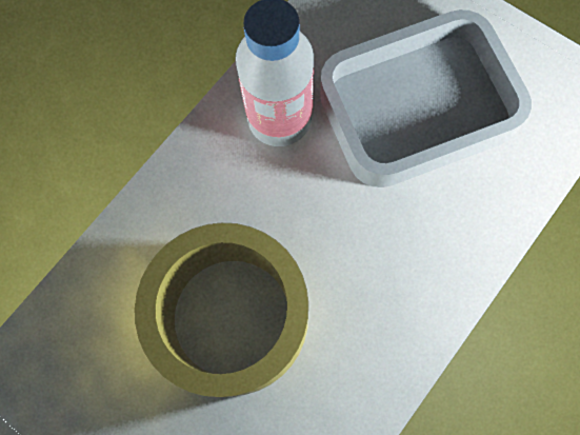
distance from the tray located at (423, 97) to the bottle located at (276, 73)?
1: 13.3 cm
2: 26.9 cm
1
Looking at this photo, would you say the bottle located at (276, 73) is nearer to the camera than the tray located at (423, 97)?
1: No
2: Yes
2
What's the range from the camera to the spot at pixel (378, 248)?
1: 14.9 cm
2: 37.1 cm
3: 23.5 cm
2
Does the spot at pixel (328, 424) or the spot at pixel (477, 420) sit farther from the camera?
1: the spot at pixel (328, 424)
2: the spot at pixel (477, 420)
2
